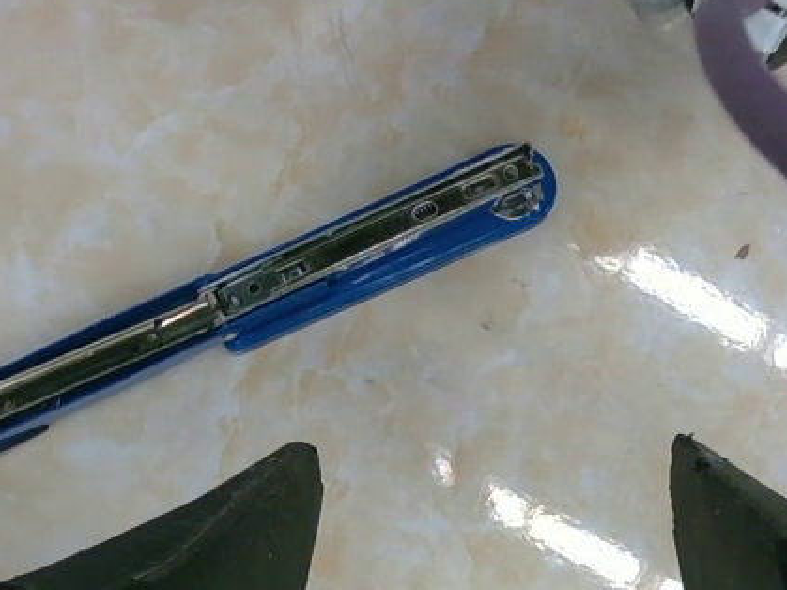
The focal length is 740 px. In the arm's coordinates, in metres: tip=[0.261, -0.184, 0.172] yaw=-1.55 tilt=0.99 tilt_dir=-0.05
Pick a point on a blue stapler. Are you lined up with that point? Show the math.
Blue stapler: at (500, 194)
Where the gripper would land if lowered straight down: (454, 456)
Offset right in the image ~ 0.016 m
Offset up in the image ~ 0.101 m
Image right, in the arm's axes = (cos(yaw), sin(yaw)) = (cos(-1.55), sin(-1.55)) = (0.021, -1.000)
Image up, in the arm's axes = (-sin(yaw), cos(yaw)) = (1.000, 0.021)
Move = offset right * image right + offset up * image up = 0.016 * (0.021, -1.000) + 0.101 * (1.000, 0.021) = (0.101, -0.014) m
New position = tip + move = (0.261, -0.184) + (0.101, -0.014) = (0.362, -0.198) m
Distance to move = sqrt(0.101**2 + (-0.014)**2) = 0.102 m
Lined up (within 0.02 m)? 0.102 >= 0.02, so no
